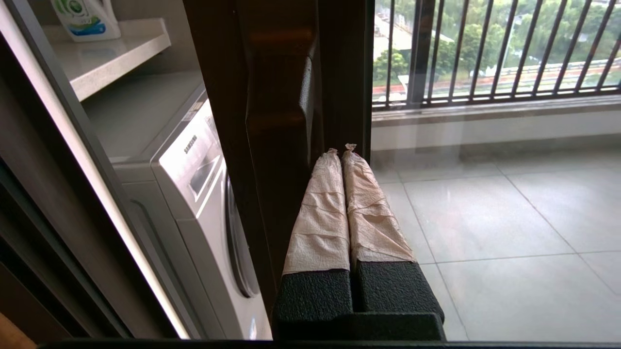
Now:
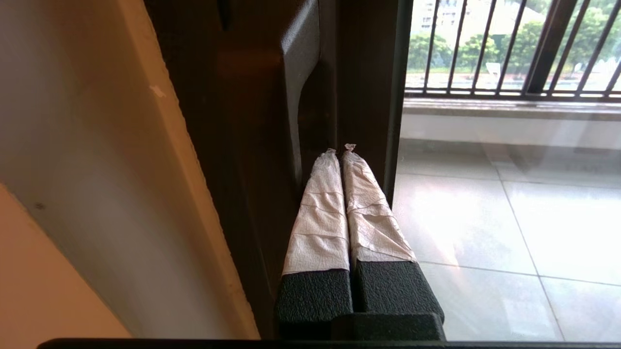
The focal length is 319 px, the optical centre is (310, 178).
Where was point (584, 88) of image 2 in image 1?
[480, 91]
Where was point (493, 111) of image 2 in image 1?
[408, 118]
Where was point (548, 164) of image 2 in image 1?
[462, 160]
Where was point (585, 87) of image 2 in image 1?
[481, 90]
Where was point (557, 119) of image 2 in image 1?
[462, 120]
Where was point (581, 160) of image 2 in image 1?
[488, 154]
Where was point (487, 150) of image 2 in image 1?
[409, 154]
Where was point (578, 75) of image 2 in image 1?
[473, 80]
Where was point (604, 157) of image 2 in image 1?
[505, 150]
